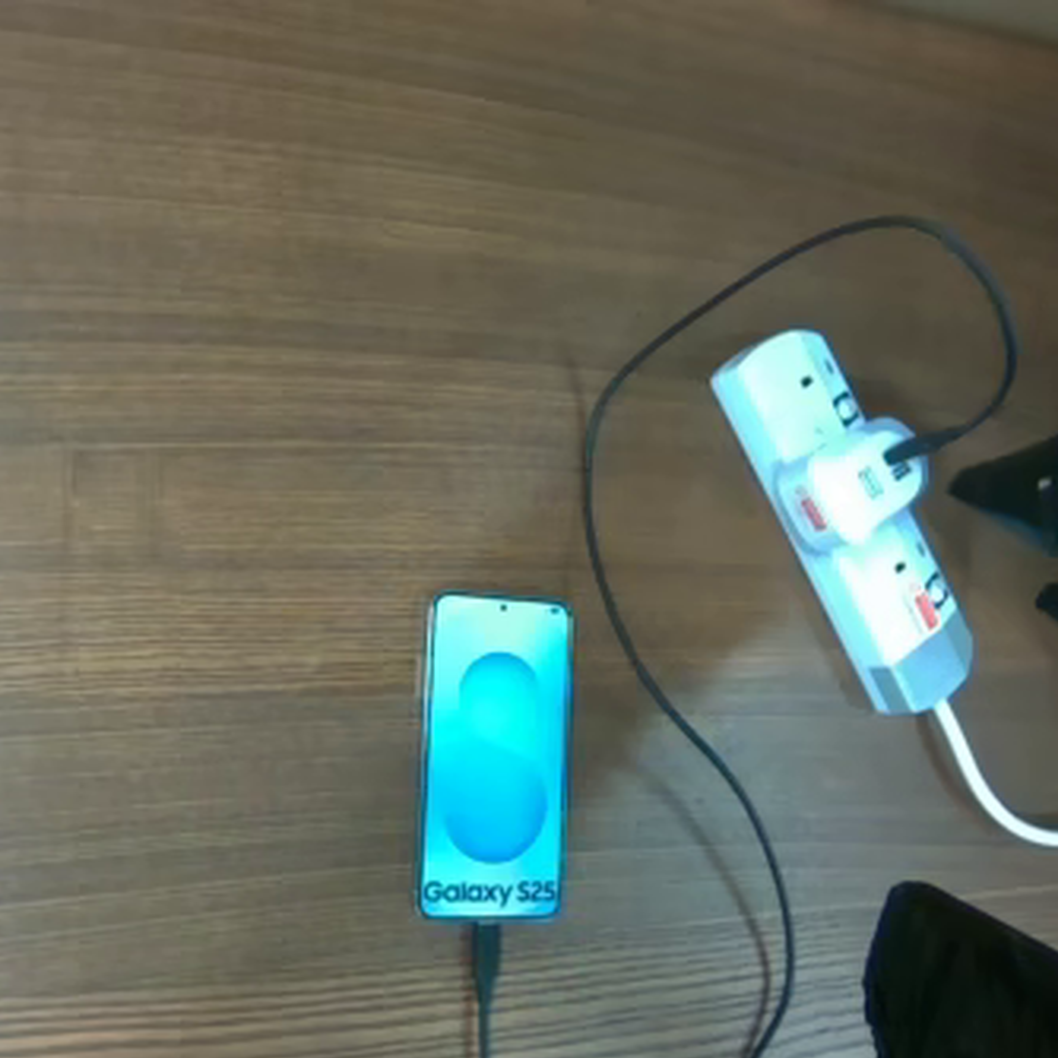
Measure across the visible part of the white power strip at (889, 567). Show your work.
Physical size ≈ 20.8 cm
Opposite edges: (773, 336), (952, 693)
Apparent size = √((952 − 773)² + (693 − 336)²) = 399 px
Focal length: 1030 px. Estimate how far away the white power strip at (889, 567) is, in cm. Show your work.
Depth = focal length × physical size ÷ apparent size = 1030 × 20.8 ÷ 399 = 53.7 cm
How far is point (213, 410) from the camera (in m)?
0.457
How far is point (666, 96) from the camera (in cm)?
55.0
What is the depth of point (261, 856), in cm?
44.1
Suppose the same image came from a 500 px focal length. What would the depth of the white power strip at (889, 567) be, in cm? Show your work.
Depth = focal length × physical size ÷ apparent size = 500 × 20.8 ÷ 399 = 26.1 cm
